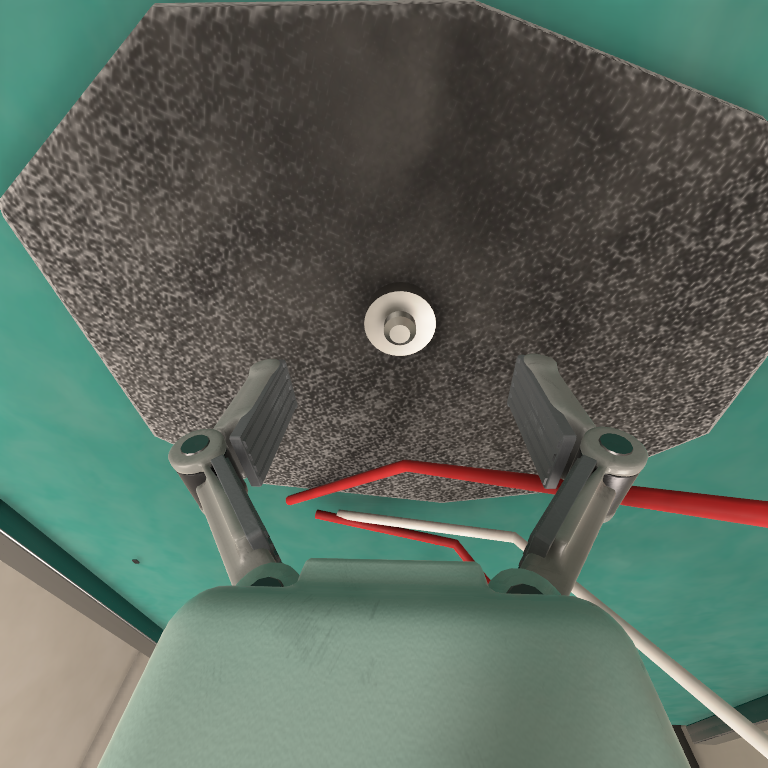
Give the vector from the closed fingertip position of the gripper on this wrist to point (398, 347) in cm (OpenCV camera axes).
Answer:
(0.1, -2.0, 4.0)

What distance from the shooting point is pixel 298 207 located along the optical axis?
149 mm

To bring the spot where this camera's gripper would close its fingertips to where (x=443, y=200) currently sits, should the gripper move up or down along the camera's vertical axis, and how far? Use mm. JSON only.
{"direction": "up", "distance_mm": 80}

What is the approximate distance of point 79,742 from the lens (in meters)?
1.511

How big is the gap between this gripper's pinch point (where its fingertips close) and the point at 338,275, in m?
0.069

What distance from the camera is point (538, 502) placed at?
0.968 feet

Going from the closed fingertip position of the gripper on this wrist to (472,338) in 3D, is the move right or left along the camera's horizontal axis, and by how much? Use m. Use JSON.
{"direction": "right", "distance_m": 0.043}

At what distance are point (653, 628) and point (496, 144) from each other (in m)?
0.622

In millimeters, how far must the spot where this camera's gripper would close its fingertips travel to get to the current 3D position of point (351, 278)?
66

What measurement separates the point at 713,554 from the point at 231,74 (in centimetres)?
52.4

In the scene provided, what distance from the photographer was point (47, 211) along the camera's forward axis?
0.155 meters

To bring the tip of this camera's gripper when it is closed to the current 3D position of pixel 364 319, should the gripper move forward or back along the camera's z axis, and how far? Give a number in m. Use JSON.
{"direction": "forward", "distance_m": 0.045}

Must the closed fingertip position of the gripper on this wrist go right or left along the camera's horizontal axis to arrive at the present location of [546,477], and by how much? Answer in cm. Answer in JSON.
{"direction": "right", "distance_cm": 4.5}

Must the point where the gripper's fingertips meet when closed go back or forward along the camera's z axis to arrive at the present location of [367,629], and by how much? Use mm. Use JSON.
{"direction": "back", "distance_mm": 89}

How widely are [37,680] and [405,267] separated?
2222 mm

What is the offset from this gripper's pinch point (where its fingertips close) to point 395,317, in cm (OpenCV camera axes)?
(-0.1, -3.2, 2.3)

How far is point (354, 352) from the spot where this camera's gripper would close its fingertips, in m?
0.065

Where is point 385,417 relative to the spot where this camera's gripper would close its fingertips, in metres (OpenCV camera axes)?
(-0.005, 0.022, 0.087)

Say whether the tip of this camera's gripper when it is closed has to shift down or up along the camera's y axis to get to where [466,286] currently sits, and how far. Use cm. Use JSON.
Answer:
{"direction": "up", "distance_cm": 4.9}

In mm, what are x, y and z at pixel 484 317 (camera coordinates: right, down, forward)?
(53, -35, 177)
